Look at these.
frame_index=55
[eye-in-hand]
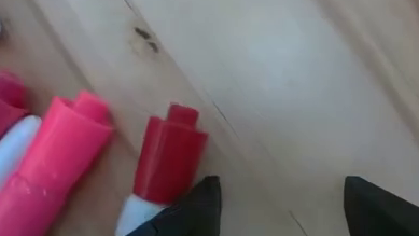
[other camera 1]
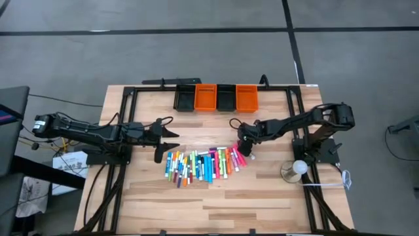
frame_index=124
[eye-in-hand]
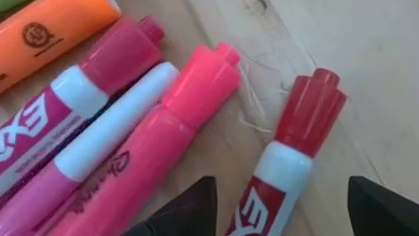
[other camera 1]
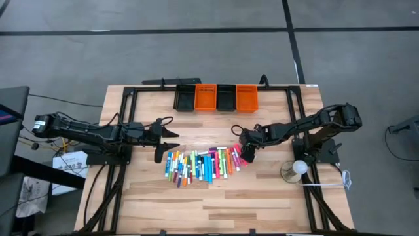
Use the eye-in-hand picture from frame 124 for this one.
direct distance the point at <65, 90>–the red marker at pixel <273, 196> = 7.5 cm
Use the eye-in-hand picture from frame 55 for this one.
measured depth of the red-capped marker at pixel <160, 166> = 10.0 cm
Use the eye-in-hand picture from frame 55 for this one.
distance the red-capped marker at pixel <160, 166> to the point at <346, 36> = 7.3 cm
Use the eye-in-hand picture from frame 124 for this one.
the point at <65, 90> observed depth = 11.9 cm
